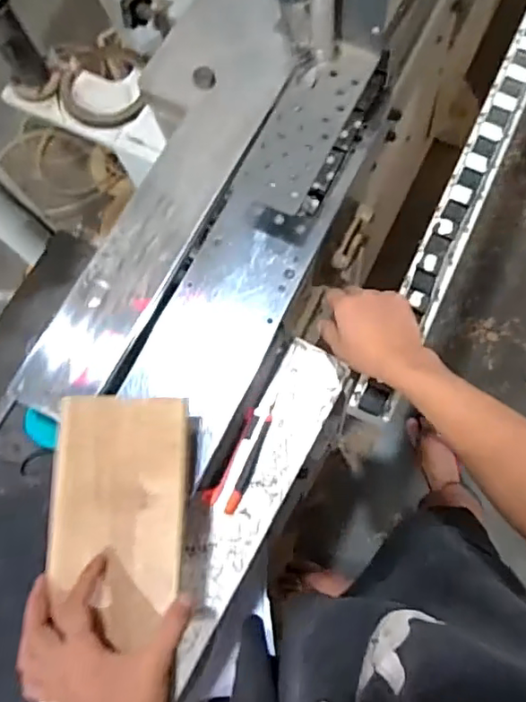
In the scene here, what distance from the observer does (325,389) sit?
71.8 cm

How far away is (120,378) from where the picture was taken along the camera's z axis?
660 mm

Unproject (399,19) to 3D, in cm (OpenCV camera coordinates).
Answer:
(15.7, -38.2, 63.6)

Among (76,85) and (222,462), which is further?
(76,85)

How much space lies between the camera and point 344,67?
0.650 metres

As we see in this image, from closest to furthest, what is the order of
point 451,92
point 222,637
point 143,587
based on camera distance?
point 143,587 < point 222,637 < point 451,92

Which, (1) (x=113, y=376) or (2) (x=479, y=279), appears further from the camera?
(2) (x=479, y=279)

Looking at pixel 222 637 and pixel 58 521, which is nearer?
pixel 58 521

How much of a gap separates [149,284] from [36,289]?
20.3cm

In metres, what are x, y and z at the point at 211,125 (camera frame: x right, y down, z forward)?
(-0.060, -0.278, 0.712)

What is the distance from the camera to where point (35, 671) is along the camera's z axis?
0.550 m

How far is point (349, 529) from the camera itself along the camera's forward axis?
4.915 feet

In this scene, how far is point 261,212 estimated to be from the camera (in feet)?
2.316

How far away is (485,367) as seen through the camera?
4.943 ft

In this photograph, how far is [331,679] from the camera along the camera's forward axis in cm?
40.4

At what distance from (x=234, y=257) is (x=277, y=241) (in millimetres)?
54

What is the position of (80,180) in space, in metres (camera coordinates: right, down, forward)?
(-0.538, -0.515, 1.793)

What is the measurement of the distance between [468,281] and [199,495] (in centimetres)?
121.3

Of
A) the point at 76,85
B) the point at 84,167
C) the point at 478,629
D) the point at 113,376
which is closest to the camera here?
the point at 478,629

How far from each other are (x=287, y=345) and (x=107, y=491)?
27.2 centimetres

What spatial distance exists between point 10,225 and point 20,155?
1418 mm

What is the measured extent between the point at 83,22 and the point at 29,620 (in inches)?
80.65

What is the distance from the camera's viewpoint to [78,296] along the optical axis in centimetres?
66.7
